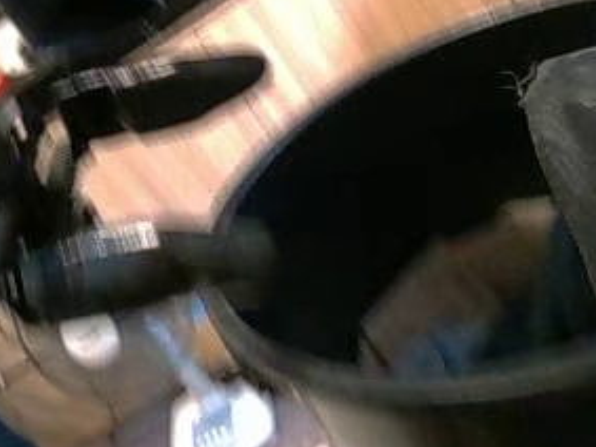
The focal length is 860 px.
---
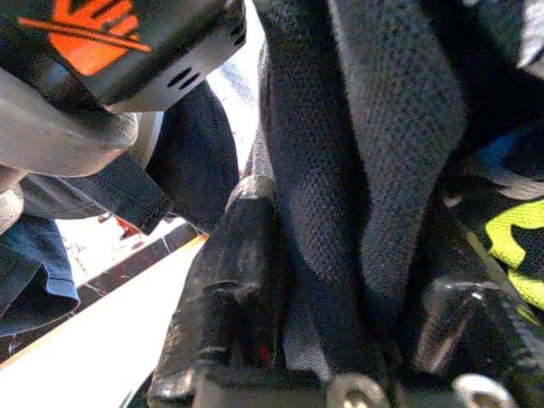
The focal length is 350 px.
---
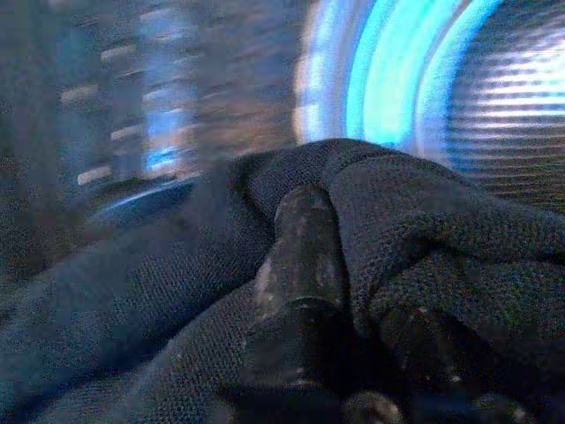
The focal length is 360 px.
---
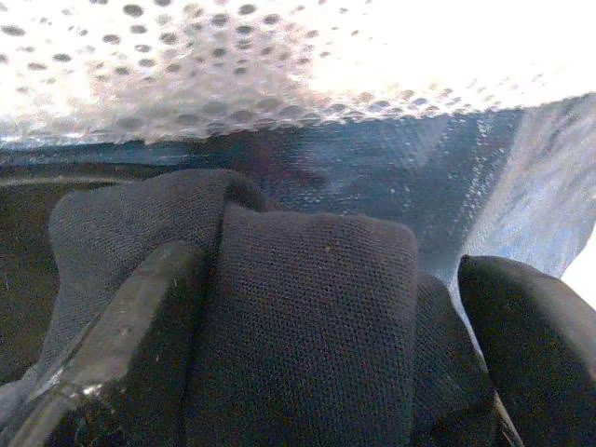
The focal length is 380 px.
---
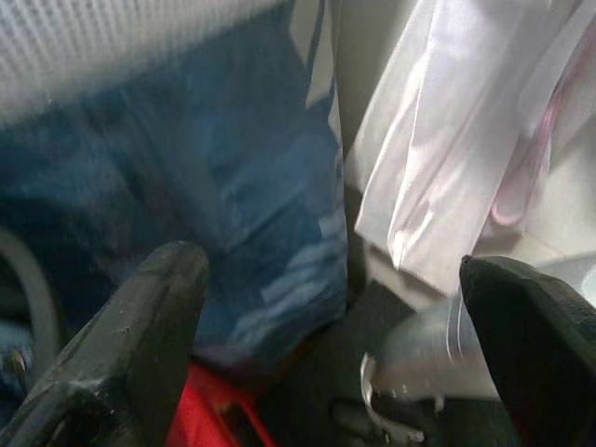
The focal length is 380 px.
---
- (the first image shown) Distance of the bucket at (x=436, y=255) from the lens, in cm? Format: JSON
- {"estimate_cm": 54.1}
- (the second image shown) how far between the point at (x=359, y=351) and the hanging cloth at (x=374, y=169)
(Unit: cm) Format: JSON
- {"estimate_cm": 3.4}
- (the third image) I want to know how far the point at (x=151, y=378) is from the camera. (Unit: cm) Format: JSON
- {"estimate_cm": 6.5}
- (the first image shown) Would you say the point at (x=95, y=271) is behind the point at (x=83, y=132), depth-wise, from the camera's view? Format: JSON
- {"estimate": false}
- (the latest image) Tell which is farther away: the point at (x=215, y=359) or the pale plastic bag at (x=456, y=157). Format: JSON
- {"estimate": "point at (x=215, y=359)"}
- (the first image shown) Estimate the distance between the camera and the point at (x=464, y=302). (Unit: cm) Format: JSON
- {"estimate_cm": 51.4}
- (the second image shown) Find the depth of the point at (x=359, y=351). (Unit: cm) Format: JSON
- {"estimate_cm": 6.3}
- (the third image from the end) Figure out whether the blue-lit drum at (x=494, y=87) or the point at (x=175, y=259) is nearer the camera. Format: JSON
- {"estimate": "point at (x=175, y=259)"}
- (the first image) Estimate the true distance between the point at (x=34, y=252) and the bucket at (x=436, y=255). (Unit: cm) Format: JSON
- {"estimate_cm": 34.2}
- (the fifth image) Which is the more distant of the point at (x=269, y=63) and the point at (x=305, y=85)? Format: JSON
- {"estimate": "point at (x=305, y=85)"}
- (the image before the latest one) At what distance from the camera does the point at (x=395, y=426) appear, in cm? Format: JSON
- {"estimate_cm": 6.7}
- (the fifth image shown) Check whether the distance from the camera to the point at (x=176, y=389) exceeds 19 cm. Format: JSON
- {"estimate": false}
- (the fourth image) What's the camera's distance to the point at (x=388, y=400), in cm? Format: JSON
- {"estimate_cm": 6.8}
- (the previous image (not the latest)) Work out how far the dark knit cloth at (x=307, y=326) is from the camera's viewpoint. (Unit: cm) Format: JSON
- {"estimate_cm": 7.6}
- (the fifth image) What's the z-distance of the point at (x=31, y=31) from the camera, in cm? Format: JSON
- {"estimate_cm": 19.5}
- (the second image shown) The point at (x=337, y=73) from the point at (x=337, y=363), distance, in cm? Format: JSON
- {"estimate_cm": 5.1}
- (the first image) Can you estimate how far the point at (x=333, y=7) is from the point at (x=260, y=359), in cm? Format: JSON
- {"estimate_cm": 101.6}
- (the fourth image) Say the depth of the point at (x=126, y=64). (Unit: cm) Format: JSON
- {"estimate_cm": 9.2}
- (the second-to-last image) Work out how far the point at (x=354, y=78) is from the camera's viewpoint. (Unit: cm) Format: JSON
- {"estimate_cm": 11.2}
